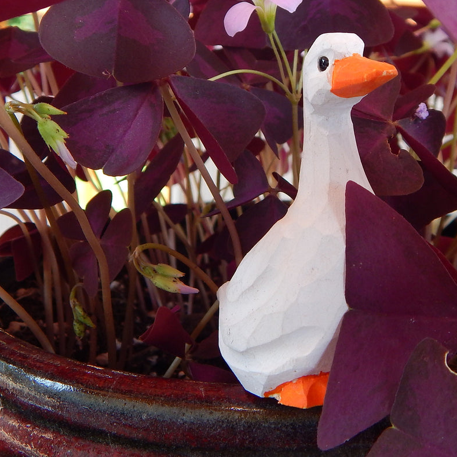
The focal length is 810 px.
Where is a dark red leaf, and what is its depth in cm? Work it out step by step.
Pixel: (386, 313)
Edges: (351, 436), (404, 220)
Apparent size = √((404 − 351)² + (436 − 220)²) = 222 px
Actual size ≈ 4.3 cm
Distance from the camera = focal length × actual size / apparent size = 810 × 4.3 / 222 = 15.7 cm
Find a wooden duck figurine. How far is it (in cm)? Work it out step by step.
Pixel: (303, 241)
Edges: (267, 394), (353, 35)
Apparent size = √((353 − 267)² + (394 − 35)²) = 369 px
Actual size ≈ 7.5 cm
Distance from the camera = focal length × actual size / apparent size = 810 × 7.5 / 369 = 16.5 cm
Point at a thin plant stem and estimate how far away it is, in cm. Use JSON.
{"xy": [51, 181], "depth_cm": 17.4}
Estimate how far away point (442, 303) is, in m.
0.157
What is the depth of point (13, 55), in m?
0.206
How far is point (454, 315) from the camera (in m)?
0.158
